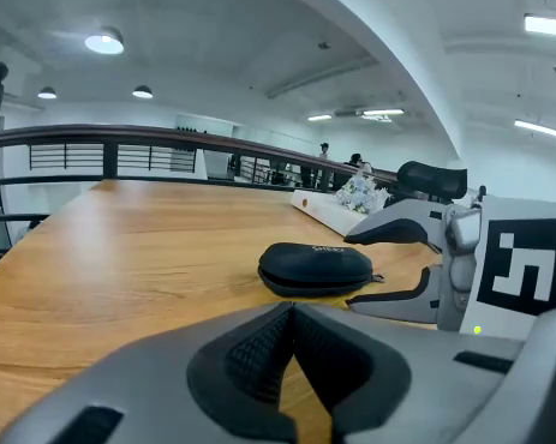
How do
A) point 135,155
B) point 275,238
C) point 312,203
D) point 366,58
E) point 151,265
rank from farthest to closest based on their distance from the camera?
point 135,155, point 366,58, point 312,203, point 275,238, point 151,265

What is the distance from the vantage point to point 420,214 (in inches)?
5.59

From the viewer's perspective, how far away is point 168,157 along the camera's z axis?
4.732 meters

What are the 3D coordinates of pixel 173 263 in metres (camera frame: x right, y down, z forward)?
(-0.150, 0.060, 0.242)

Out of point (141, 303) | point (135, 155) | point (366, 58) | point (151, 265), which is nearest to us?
point (141, 303)

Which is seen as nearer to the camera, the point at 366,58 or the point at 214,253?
the point at 214,253

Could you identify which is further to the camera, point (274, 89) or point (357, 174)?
point (274, 89)

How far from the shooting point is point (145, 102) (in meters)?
3.834

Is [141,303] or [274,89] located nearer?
[141,303]

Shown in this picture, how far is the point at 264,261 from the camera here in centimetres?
21.7

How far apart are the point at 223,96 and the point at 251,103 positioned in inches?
35.04

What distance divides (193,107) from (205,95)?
0.495m

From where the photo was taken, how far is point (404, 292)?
14.2cm

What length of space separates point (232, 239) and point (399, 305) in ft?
0.949

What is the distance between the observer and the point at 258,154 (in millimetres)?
934

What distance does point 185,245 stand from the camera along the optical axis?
0.294 m

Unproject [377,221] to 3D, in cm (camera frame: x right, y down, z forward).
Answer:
(10.7, 0.0, 17.9)

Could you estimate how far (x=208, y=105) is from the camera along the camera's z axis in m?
4.553

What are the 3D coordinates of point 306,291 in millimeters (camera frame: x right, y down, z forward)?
(33, 82, 205)

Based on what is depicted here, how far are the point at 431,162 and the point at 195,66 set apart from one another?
6355 millimetres

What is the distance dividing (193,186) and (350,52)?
3.716 metres

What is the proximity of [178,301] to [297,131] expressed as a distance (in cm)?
641.3

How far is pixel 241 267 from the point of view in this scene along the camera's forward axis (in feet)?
0.884
